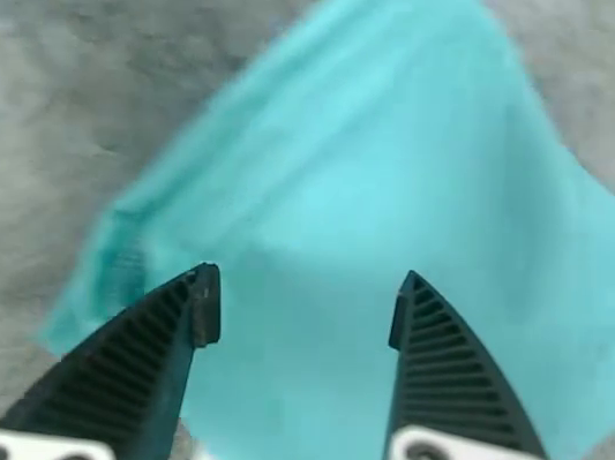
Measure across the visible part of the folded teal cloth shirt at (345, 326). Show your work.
Real size ~ 15.5 cm
Endpoints: (210, 452), (557, 131)
Size in the image = sqrt((557 - 210)**2 + (452 - 131)**2) = 473 px
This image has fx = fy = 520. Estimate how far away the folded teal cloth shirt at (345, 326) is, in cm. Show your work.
Distance = focal length * real size / size in the image = 520 * 15.5 / 473 = 17.0 cm
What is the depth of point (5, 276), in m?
0.166
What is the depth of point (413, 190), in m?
0.170
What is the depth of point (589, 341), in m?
0.186
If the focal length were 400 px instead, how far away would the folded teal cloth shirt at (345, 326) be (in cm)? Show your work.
Distance = focal length * real size / size in the image = 400 * 15.5 / 473 = 13.1 cm
